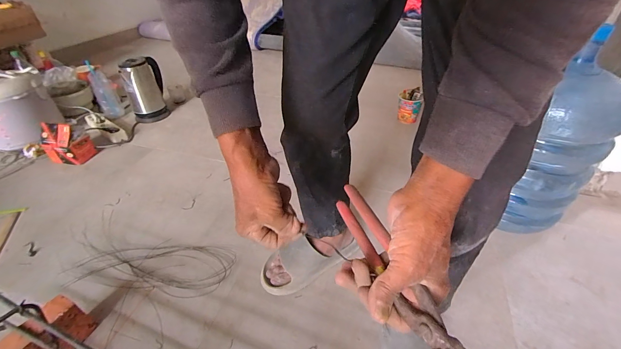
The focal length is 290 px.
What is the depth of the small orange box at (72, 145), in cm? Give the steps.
Edge pixels: (39, 145), (95, 145)
Actual size ≈ 20.5 cm
Size in pixels = 95 - 39 = 56 px
Depth = focal length × actual size / size in pixels = 290 × 20.5 / 56 = 106.2 cm
